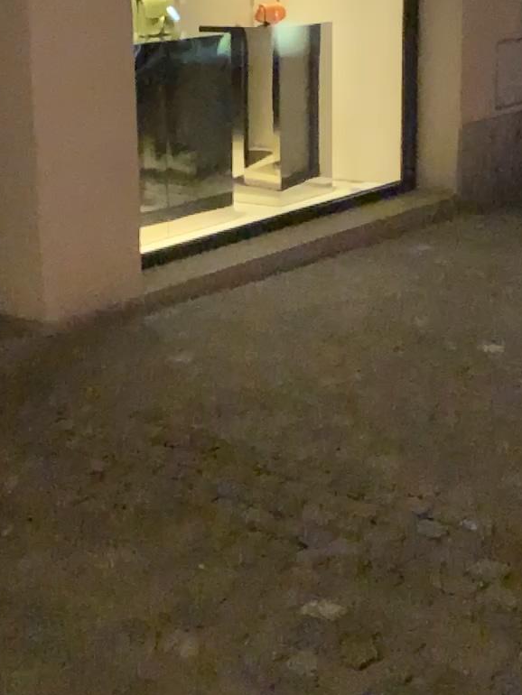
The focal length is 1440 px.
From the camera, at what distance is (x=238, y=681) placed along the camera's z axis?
2.95m

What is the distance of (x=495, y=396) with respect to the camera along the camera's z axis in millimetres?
4635

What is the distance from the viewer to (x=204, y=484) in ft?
12.9

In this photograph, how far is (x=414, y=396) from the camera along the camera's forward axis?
4.63 meters

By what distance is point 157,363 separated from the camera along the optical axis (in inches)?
194

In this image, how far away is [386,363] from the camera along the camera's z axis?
496cm

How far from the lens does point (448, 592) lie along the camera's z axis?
3.34m
